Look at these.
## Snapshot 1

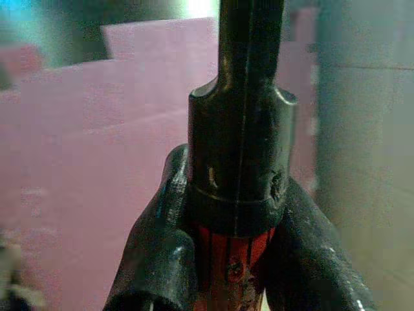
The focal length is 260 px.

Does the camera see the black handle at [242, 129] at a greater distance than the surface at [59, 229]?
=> no
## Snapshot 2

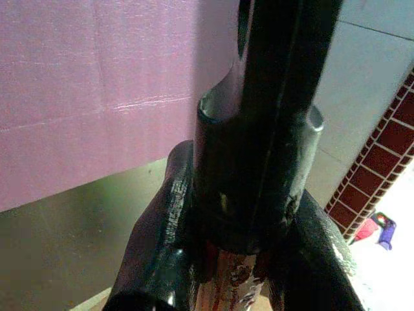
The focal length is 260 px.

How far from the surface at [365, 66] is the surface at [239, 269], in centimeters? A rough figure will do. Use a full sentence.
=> Between the surface at [239, 269] and the surface at [365, 66], the distance is 47 cm.
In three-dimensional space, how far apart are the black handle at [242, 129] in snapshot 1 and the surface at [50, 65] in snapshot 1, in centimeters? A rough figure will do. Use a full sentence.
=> The estimated distance from the surface at [50, 65] in snapshot 1 to the black handle at [242, 129] in snapshot 1 is 33 cm.
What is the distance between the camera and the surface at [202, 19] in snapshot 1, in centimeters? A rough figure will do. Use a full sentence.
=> Measured from the camera, the surface at [202, 19] in snapshot 1 is 36 cm away.
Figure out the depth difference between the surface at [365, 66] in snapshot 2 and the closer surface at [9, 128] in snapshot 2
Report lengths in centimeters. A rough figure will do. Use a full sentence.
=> Along the optical axis, the surface at [365, 66] in snapshot 2 is offset behind the surface at [9, 128] in snapshot 2 by 11 cm.
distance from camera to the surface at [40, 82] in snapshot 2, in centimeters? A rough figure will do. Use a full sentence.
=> The estimated depth of the surface at [40, 82] in snapshot 2 from the camera is 32 cm.
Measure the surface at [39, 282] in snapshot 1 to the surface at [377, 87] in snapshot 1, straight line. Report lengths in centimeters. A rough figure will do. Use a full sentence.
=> From the surface at [39, 282] in snapshot 1 to the surface at [377, 87] in snapshot 1 it is 66 cm.
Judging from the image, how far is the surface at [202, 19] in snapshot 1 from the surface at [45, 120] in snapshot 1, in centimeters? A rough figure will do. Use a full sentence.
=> The surface at [45, 120] in snapshot 1 lies at a distance from the surface at [202, 19] in snapshot 1 of about 24 cm.
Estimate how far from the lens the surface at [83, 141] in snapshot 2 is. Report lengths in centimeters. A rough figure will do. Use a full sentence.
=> The distance from the camera to the surface at [83, 141] in snapshot 2 comes out to 40 cm.
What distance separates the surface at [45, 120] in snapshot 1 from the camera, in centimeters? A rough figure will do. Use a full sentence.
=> The camera sees the surface at [45, 120] in snapshot 1 at a depth of 32 cm.
